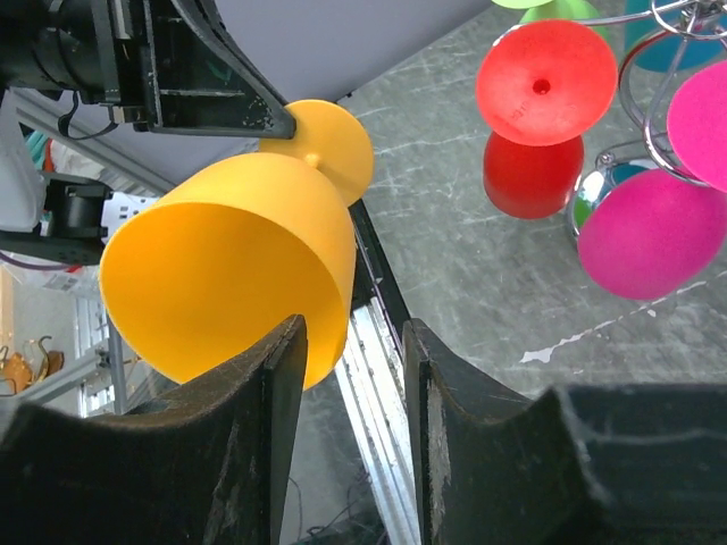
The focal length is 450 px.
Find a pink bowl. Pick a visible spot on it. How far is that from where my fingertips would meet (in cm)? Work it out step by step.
Where the fingertips would meet: at (362, 319), depth ~ 14.9 cm
Pink bowl: at (657, 229), depth ~ 27.3 cm
Ahead = object depth - fingertip depth = 27.3 - 14.9 = 12.4 cm
Right of the fingertips ~ 17.9 cm
Down from the fingertips ~ -4.1 cm
Distance = sqrt(ahead**2 + right**2 + down**2) = sqrt(12.4**2 + 17.9**2 + (-4.1)**2) = 22.2 cm
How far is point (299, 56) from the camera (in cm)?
69.9
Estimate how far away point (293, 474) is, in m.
0.607
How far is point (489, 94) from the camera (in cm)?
25.8
